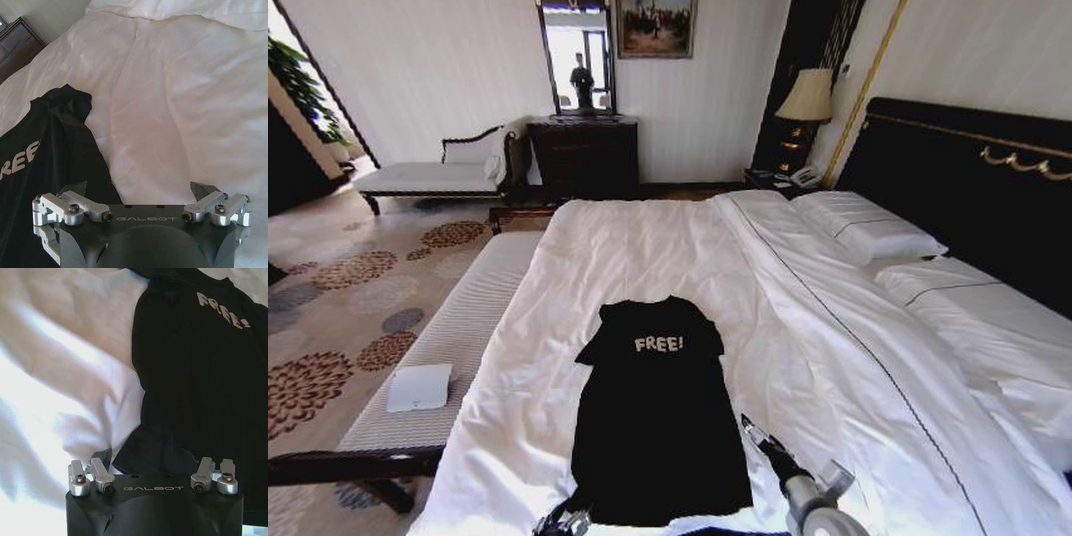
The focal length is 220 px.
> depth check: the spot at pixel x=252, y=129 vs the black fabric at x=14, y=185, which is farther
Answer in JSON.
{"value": "black fabric at x=14, y=185"}
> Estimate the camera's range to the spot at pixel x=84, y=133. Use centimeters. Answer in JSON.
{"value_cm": 38.1}
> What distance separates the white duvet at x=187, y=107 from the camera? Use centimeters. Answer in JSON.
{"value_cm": 30.0}
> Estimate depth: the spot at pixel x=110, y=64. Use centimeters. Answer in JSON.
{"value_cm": 54.8}
